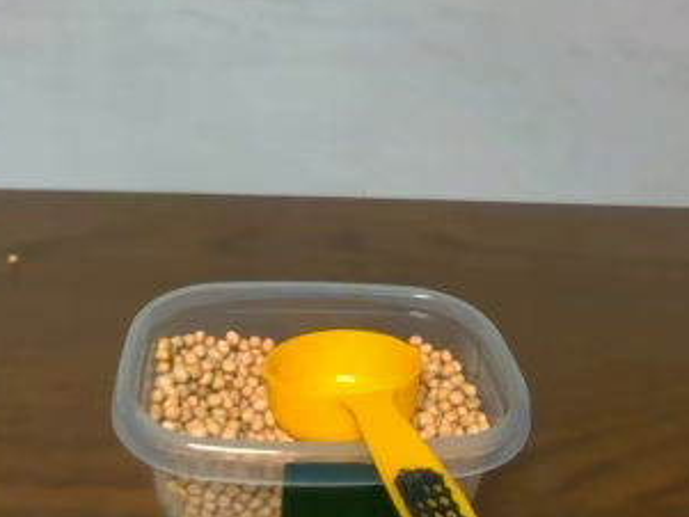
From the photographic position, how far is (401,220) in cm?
61.0

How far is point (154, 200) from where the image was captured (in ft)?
1.989

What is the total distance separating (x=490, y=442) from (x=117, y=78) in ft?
1.422

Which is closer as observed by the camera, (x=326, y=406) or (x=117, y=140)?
(x=326, y=406)

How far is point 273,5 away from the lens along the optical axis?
56.7cm

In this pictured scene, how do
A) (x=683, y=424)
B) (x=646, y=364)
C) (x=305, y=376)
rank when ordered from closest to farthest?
(x=305, y=376)
(x=683, y=424)
(x=646, y=364)

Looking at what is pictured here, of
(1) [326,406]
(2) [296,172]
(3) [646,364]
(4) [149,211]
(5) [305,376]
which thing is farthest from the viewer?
(2) [296,172]

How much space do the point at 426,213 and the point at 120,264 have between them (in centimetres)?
25.7

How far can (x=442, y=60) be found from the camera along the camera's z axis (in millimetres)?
601

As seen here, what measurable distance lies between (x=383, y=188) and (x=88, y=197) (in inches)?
9.63

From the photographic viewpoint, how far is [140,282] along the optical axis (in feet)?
1.595

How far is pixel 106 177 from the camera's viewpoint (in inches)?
23.89

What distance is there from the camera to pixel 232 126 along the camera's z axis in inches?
23.76

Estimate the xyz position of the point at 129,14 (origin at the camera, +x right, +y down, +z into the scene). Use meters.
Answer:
(-0.159, -0.179, 0.555)

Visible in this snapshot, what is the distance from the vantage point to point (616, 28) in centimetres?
60.7

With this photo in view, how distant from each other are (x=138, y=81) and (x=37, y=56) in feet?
0.244

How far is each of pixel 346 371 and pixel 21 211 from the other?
0.366 meters

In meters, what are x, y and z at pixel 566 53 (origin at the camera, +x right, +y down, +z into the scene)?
(0.178, -0.164, 0.612)

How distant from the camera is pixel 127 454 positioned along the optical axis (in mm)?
343

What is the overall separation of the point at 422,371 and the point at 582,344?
173 millimetres

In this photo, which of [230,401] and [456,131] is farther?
[456,131]

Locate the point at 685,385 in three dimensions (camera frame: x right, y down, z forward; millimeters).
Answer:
(200, 75, 435)

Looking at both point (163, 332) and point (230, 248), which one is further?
point (230, 248)
